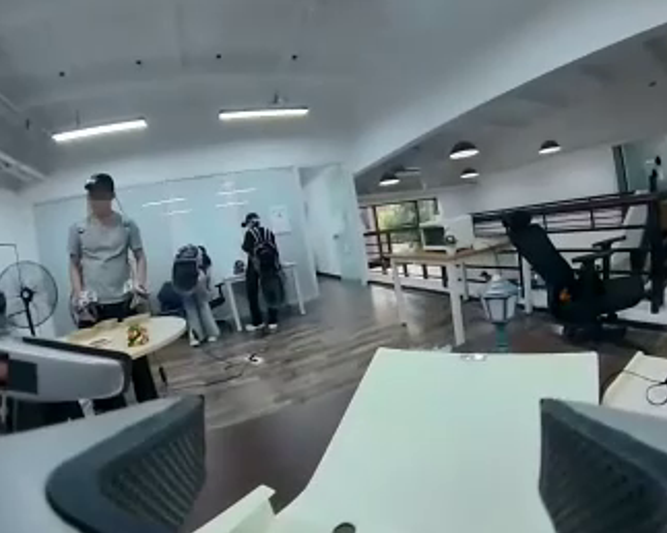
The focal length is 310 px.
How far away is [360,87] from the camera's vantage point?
4700 mm

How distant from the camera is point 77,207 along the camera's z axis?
13.760 feet

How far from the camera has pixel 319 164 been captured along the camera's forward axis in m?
5.425

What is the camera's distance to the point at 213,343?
373.5cm

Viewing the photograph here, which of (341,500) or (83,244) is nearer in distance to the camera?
(341,500)

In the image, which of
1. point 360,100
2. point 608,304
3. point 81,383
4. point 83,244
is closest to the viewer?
point 81,383

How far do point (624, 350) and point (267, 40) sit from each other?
4.917 meters

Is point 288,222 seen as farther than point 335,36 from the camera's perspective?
Yes

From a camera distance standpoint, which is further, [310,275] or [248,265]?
[310,275]

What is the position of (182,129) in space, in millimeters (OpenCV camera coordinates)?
(-2497, -2211, 4639)

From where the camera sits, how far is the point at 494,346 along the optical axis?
637 millimetres

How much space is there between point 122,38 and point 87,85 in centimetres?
103.5

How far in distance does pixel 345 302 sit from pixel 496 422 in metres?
4.411

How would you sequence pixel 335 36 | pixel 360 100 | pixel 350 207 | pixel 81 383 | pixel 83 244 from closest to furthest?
pixel 81 383
pixel 83 244
pixel 335 36
pixel 360 100
pixel 350 207

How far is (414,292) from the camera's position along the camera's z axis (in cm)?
454.2

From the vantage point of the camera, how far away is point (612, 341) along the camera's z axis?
5.453 ft

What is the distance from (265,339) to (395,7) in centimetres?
424.0

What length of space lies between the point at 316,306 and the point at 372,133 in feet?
9.555

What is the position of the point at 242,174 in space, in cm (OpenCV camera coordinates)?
(-153.1, -152.0, 502.9)

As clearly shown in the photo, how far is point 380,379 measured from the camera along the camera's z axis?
455 mm

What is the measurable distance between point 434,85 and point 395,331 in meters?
2.870

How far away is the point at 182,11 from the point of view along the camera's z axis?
272.5 centimetres

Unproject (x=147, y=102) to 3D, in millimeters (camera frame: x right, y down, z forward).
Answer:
(-2934, -2502, 4176)
